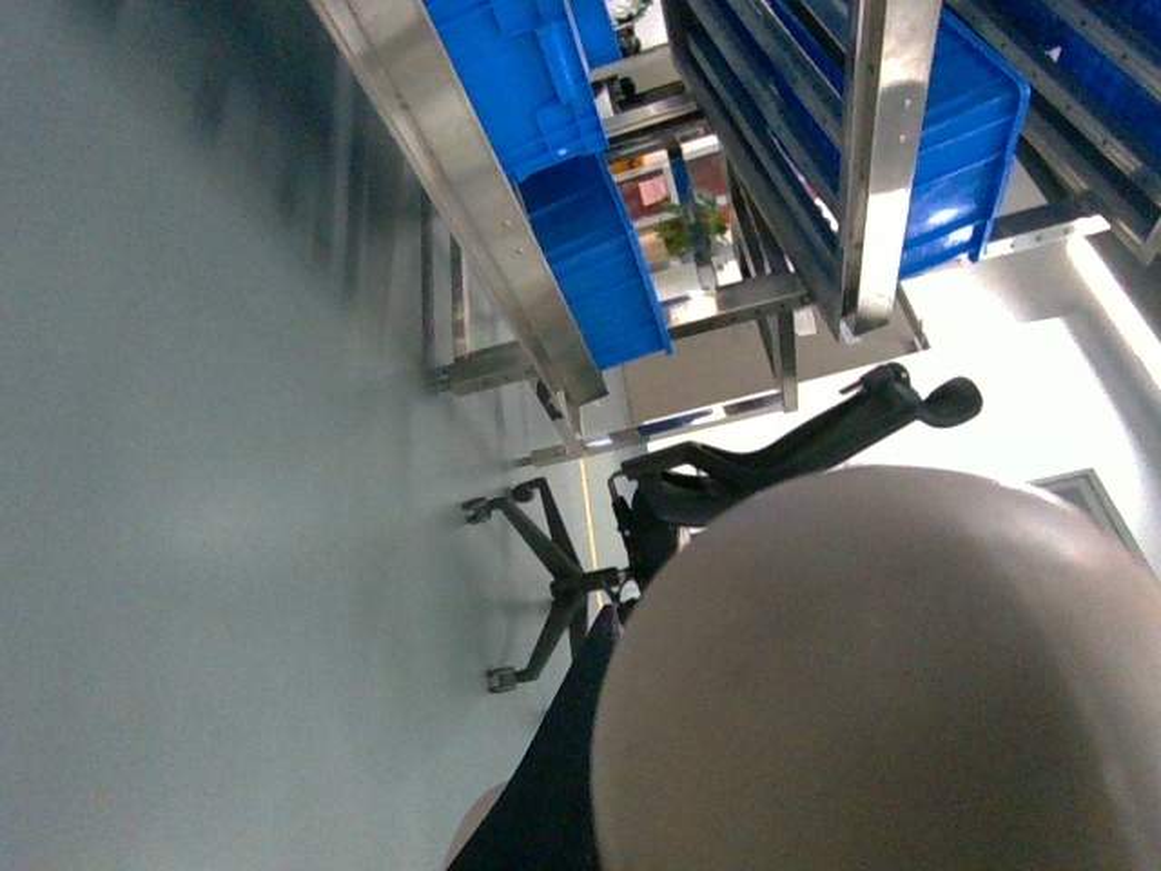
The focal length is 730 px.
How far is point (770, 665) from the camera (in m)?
0.075
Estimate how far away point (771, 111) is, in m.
1.403
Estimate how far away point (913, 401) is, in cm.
161.7
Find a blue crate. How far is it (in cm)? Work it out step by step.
Pixel: (583, 225)
Opposite edges: (558, 280), (639, 247)
Apparent size = √((639 − 558)² + (280 − 247)²) = 87 px
Physical size ≈ 14.5 cm
Distance from the camera = focal length × physical size ÷ apparent size = 730 × 14.5 ÷ 87 = 121.7 cm
